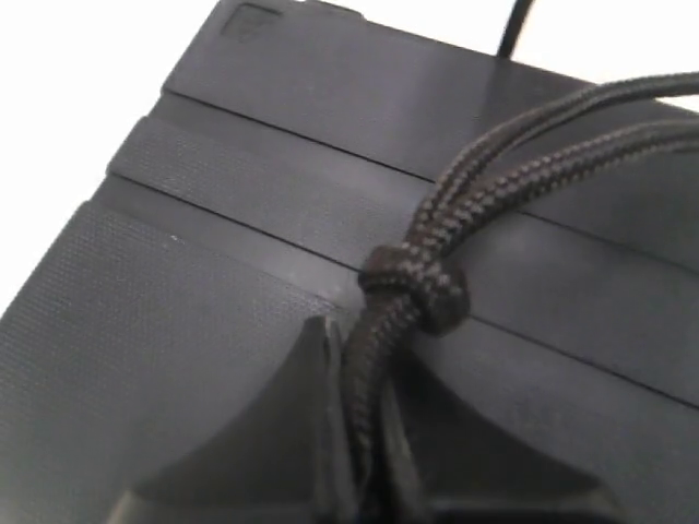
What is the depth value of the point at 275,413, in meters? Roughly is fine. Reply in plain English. The camera sees the point at 275,413 at a depth of 0.08 meters.
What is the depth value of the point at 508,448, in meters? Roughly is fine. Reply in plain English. The camera sees the point at 508,448 at a depth of 0.07 meters.
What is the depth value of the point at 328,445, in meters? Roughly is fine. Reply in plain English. The camera sees the point at 328,445 at a depth of 0.07 meters.
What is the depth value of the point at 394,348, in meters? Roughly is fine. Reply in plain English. The camera sees the point at 394,348 at a depth of 0.10 meters.
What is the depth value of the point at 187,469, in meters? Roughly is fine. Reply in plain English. The camera sees the point at 187,469 at a depth of 0.06 meters.
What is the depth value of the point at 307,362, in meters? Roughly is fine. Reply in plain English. The camera sees the point at 307,362 at a depth of 0.09 meters.
